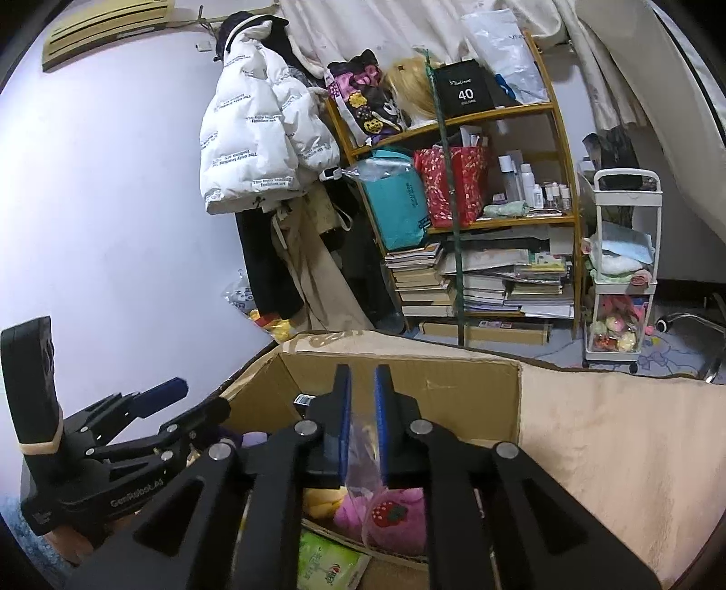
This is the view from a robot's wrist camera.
From the camera's point of view, is the spot at pixel (432, 204) more than 0.5 m away?
Answer:
Yep
Estimate depth: the spot at pixel (127, 236).
Answer:
0.829 m
whether the spot at pixel (349, 183) is farther from the viewer than the spot at pixel (396, 412)
Answer:
Yep
